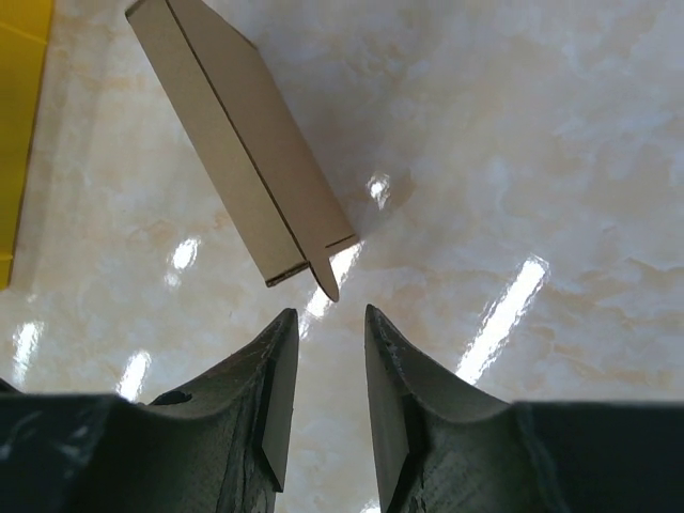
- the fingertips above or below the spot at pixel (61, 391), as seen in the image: Above.
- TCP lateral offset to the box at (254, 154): Left 3.1 cm.
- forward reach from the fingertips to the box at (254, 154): 6.2 cm.
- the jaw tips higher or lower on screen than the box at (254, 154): Lower.
